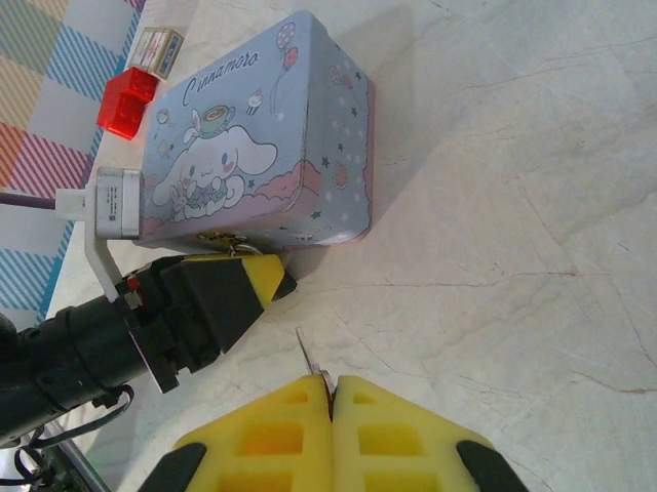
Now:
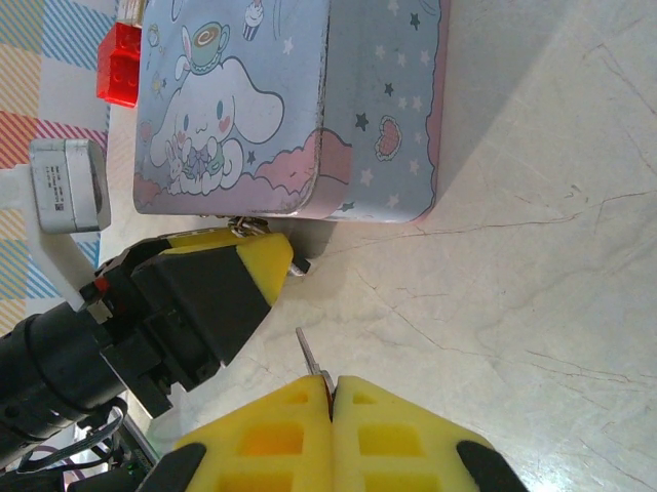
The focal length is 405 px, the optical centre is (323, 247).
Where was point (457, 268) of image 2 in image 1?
[412, 312]
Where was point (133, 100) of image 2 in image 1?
[132, 135]
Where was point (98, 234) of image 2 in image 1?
[59, 249]
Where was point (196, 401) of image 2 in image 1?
[155, 417]
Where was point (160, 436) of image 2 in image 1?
[103, 455]
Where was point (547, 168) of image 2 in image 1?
[480, 249]
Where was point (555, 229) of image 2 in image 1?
[482, 290]
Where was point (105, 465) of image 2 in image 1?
[27, 487]
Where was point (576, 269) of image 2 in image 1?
[493, 319]
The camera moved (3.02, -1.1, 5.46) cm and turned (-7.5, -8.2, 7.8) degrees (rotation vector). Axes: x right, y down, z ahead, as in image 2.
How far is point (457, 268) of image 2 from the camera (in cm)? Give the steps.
Same point in image 1: (412, 312)
Lens distortion: small
Corrected for the turn = (412, 312) rotated by (7.5, 8.2, -7.8) degrees = (479, 243)
Disparity in y = 243 - 268 = -25 px
Pixels from centre = 243 - 247 = -4 px
Depth = (focal length * move down - pixels from centre * move ahead) / disparity = (405 * (-1.1) - (-4) * 5.46) / (-25) = (-445.5 - (-21.84)) / (-25) = -423.66 / (-25) = 16.9 cm
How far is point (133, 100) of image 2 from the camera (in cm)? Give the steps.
Same point in image 1: (132, 135)
Lens distortion: small
Corrected for the turn = (132, 135) rotated by (7.5, 8.2, -7.8) degrees = (176, 107)
Disparity in x = 176 - 133 = 43 px
Pixels from centre = 176 - 323 = -147 px
Depth = (focal length * move right - pixels from centre * move ahead) / disparity = (405 * 3.02 - (-147) * 5.46) / 43 = (1223.1 - (-802.62)) / 43 = 2025.72 / 43 = 47.1 cm
